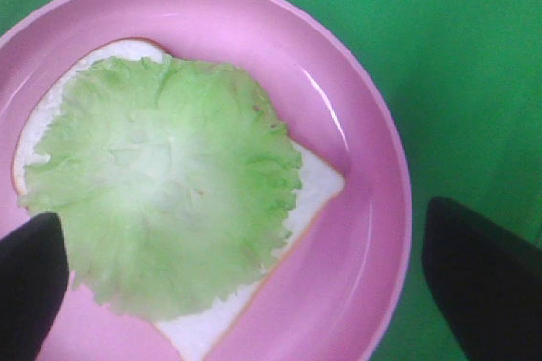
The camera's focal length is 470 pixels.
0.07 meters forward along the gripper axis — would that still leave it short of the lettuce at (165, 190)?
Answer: yep
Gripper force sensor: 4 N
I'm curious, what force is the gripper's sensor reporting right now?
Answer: The gripper force sensor reads 4 N.
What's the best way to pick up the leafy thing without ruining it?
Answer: Pinch it gently near its pale center, since the thin ruffled edges could tear or crumple.
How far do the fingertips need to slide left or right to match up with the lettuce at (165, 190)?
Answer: left 0.031 meters
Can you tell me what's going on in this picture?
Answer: A ruffled green lettuce leaf lies on top of a slice of white bread on a pink plate, which sits on a green surface with dark gripper fingers at either side.
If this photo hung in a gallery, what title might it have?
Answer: Lettuce on Bread, Waiting for the Rest of the Sandwich.
